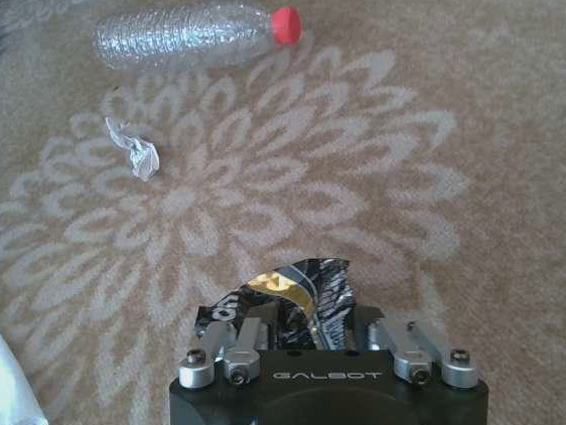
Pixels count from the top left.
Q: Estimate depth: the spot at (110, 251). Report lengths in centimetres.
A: 32.9 cm
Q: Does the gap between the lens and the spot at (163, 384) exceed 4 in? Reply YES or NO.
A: YES
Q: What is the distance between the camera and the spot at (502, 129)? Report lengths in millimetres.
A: 281 mm
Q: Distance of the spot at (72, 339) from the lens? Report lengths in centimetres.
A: 29.1 cm
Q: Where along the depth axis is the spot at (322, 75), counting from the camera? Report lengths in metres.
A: 0.375 m
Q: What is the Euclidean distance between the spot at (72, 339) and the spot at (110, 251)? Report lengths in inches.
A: 2.9 in
